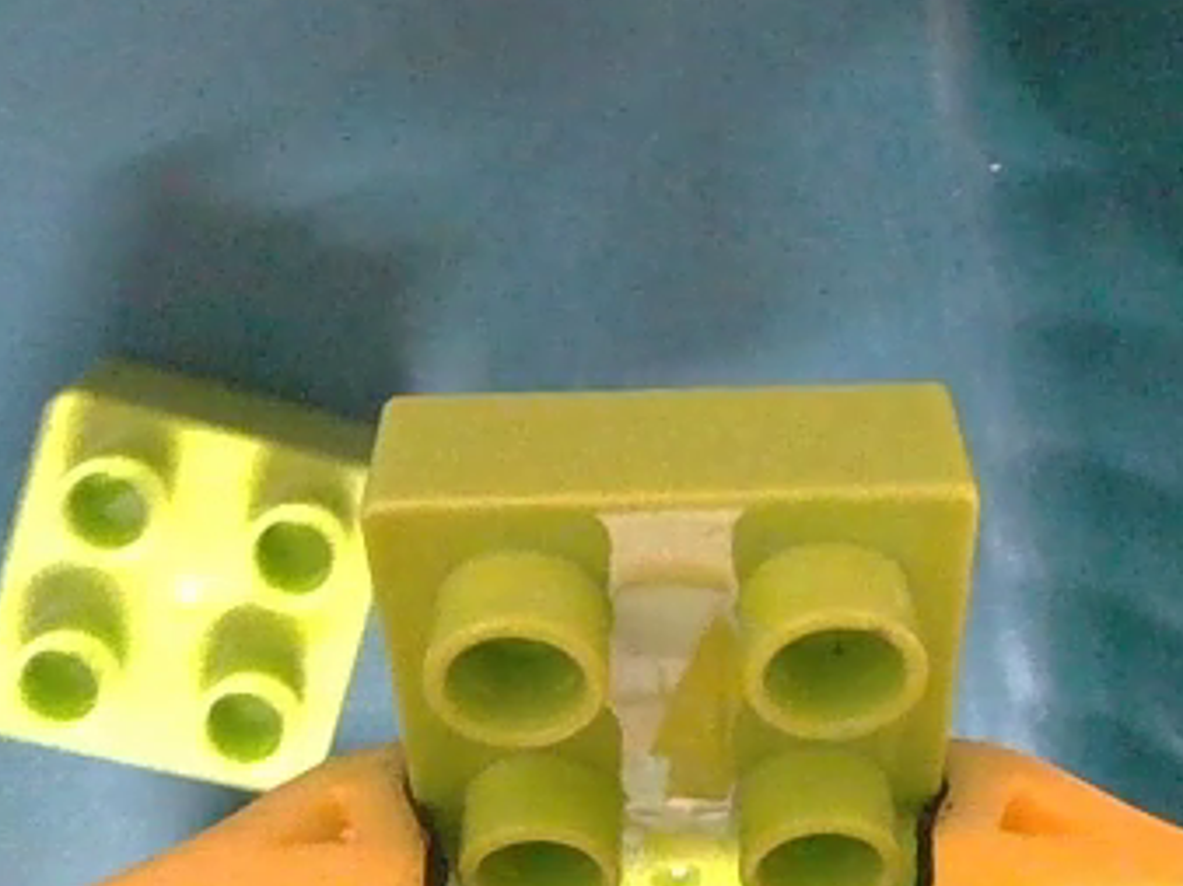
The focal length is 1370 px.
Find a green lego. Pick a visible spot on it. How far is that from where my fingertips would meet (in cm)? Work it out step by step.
Where the fingertips would meet: pixel (671, 828), depth ≈ 9.3 cm
Green lego: pixel (180, 607), depth ≈ 12.1 cm
Ahead = object depth - fingertip depth = 12.1 - 9.3 = 2.8 cm
Right of the fingertips ≈ -4.3 cm
Down from the fingertips ≈ -0.9 cm
Total distance = √(ahead² + right² + down²) = √(2.8² + (-4.3)² + (-0.9)²) = 5.2 cm
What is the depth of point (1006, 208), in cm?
14.7
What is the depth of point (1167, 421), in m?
0.131
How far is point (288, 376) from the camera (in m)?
0.139
